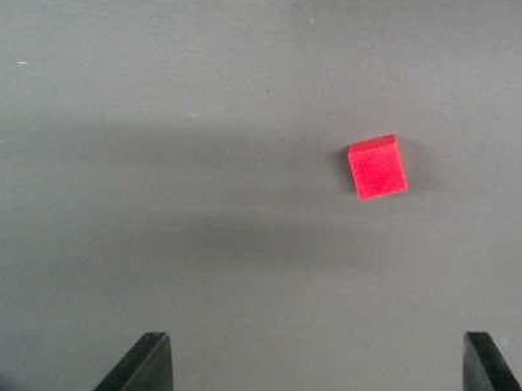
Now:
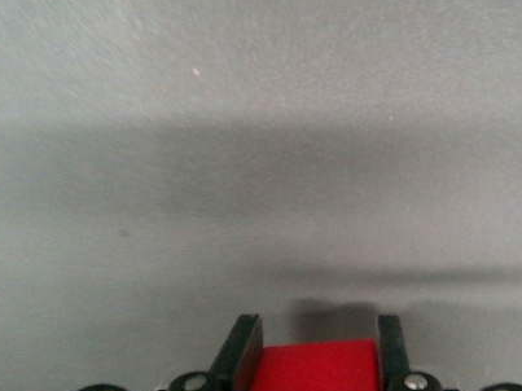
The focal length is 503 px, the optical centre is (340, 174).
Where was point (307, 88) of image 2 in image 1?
[354, 35]
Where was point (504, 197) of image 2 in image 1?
[432, 91]
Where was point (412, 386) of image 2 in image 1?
on the gripper
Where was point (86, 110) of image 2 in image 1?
[257, 34]
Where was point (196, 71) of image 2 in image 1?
[308, 23]
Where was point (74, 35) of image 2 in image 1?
[257, 1]
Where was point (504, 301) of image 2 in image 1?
[428, 138]
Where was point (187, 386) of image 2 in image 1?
on the gripper
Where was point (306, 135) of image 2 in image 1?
[351, 55]
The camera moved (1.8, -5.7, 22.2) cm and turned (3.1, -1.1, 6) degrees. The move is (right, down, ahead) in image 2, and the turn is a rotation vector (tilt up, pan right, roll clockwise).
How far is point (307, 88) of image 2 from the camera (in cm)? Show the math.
Match in image 1: (354, 35)
Lens distortion: small
Without the rotation = (354, 35) rotated by (-3.1, 1.1, -6) degrees = (350, 63)
Shift in x = 350 - 307 = 43 px
Pixels from centre = 350 - 340 = 10 px
Depth = (focal length · move right - pixels from centre · move ahead) / shift = (503 · 1.8 - 10 · 22.2) / 43 = (905.4 - 222) / 43 = 683.4 / 43 = 15.9 cm
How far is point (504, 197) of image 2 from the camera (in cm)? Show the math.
Match in image 1: (432, 91)
Lens distortion: small
Without the rotation = (432, 91) rotated by (-3.1, 1.1, -6) degrees = (433, 109)
Shift in y = 109 - 197 = -88 px
Pixels from centre = 109 - 174 = -65 px
Depth = (focal length · move down - pixels from centre · move ahead) / shift = (503 · (-5.7) - (-65) · 22.2) / (-88) = (-2867.1 - (-1443)) / (-88) = -1424.1 / (-88) = 16.2 cm
